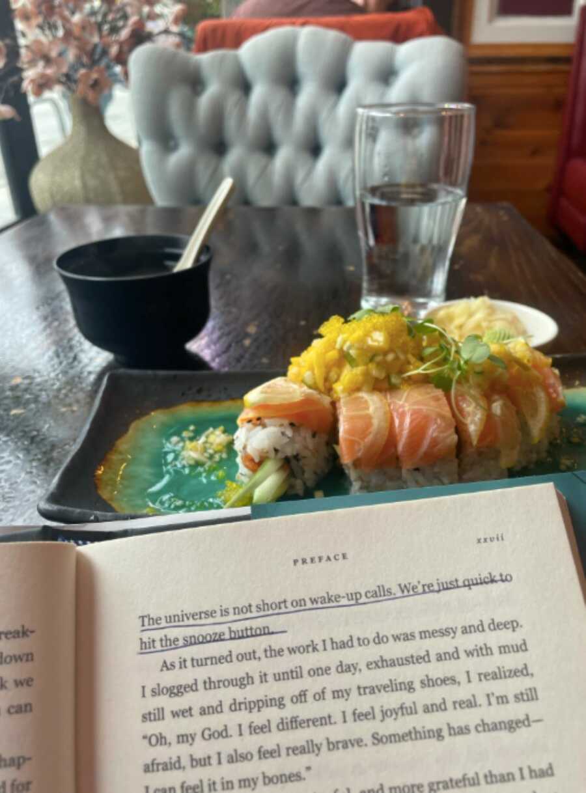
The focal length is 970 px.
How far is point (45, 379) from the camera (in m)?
0.607
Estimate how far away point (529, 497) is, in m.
0.381
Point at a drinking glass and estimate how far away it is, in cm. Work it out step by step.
Pixel: (410, 199)
Edges: (404, 310), (419, 104)
Size in the image = √((419 − 404)² + (310 − 104)²) = 207 px
Physical size ≈ 14.3 cm
Distance from the camera = focal length × physical size ÷ size in the image = 970 × 14.3 ÷ 207 = 67.0 cm
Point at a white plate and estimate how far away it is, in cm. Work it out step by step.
Pixel: (528, 319)
Edges: (448, 300), (558, 331)
Size in the image = √((558 − 448)² + (331 − 300)²) = 114 px
Physical size ≈ 7.2 cm
Distance from the camera = focal length × physical size ÷ size in the image = 970 × 7.2 ÷ 114 = 61.3 cm
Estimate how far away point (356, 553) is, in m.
0.376
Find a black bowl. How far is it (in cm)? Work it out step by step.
Pixel: (137, 297)
Edges: (58, 258), (200, 329)
Size in the image = √((200 − 58)² + (329 − 258)²) = 159 px
Physical size ≈ 9.7 cm
Distance from the camera = focal length × physical size ÷ size in the image = 970 × 9.7 ÷ 159 = 59.2 cm
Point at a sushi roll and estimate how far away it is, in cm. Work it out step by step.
Pixel: (397, 407)
Edges: (237, 431), (561, 389)
Size in the image = √((561 − 237)² + (431 − 389)²) = 327 px
Physical size ≈ 16.4 cm
Distance from the camera = focal length × physical size ÷ size in the image = 970 × 16.4 ÷ 327 = 48.6 cm
